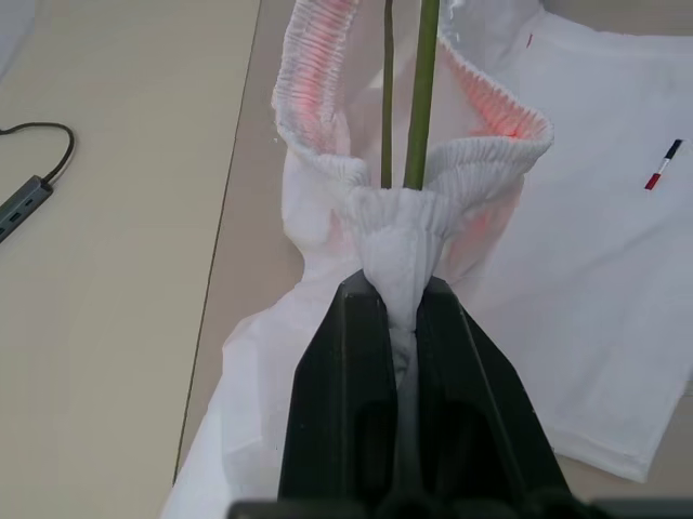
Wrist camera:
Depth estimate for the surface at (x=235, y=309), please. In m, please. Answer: 0.285
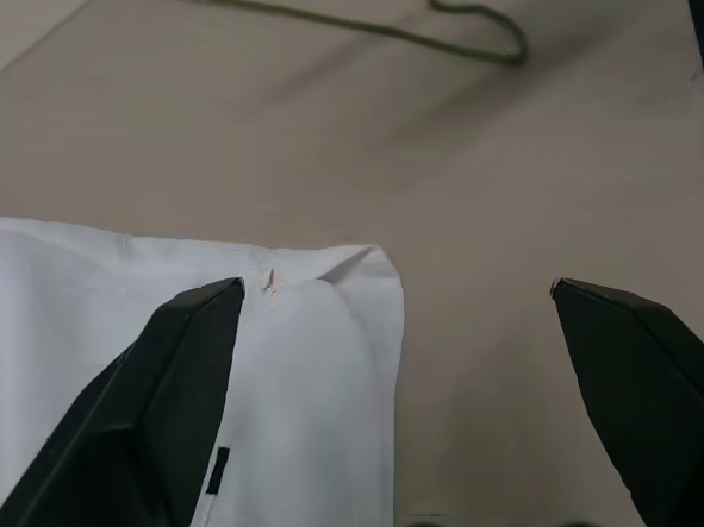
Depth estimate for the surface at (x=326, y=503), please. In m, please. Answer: 0.125
